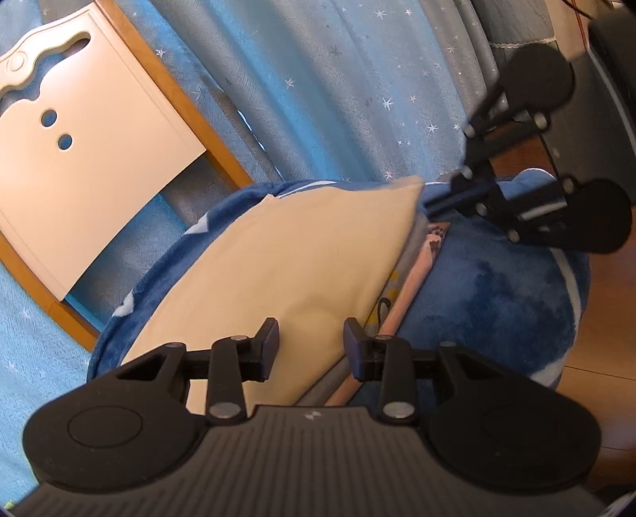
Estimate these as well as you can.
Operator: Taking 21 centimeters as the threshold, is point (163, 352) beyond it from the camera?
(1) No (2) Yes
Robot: (1) No
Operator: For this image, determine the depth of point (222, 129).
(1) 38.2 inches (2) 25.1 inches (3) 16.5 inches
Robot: (3) 16.5 inches
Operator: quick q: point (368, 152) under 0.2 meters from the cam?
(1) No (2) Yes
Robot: (1) No
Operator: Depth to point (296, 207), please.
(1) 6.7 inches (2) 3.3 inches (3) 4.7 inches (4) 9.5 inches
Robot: (4) 9.5 inches
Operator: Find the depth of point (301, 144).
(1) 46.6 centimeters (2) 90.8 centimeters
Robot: (1) 46.6 centimeters
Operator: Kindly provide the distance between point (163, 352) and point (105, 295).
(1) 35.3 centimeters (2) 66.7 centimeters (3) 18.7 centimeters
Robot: (1) 35.3 centimeters
